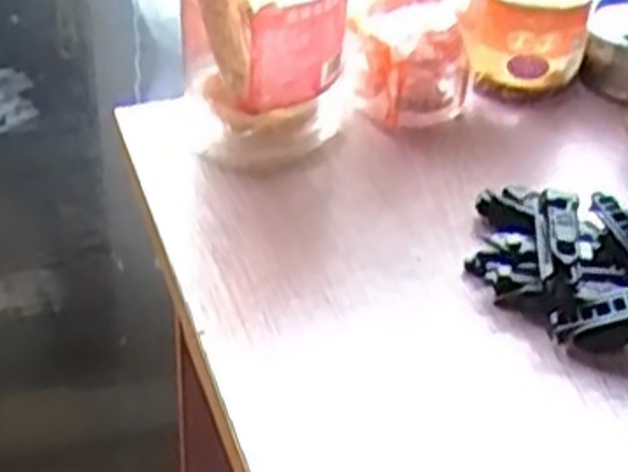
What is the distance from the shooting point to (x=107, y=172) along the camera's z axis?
39.39 inches

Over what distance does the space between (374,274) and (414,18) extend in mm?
195

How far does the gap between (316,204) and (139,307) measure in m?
0.712

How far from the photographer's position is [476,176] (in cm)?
64.7

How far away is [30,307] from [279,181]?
0.834m

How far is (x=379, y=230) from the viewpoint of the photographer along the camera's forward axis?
1.980 feet

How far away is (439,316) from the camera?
556 millimetres

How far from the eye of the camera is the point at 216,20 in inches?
23.44

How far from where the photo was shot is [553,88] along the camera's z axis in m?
0.708

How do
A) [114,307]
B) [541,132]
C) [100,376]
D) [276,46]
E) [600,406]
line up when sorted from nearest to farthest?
[600,406] → [276,46] → [541,132] → [114,307] → [100,376]

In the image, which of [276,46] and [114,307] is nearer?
[276,46]

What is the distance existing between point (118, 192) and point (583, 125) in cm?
50.6

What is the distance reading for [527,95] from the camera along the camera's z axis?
0.710 meters

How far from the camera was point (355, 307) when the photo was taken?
560 mm

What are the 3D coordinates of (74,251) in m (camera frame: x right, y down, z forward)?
(-0.272, 0.018, 1.181)

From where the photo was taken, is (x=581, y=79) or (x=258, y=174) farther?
(x=581, y=79)

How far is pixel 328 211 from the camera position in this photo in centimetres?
62.0

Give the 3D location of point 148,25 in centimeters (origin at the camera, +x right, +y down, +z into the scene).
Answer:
(-17.8, -22.6, 111.4)

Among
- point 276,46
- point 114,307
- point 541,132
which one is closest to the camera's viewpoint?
point 276,46

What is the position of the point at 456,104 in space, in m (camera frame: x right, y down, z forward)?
(0.094, -0.086, 0.692)

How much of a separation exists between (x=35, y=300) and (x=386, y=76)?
84.0 centimetres

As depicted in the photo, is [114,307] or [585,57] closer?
[585,57]

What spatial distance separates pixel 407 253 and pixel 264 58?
0.446ft
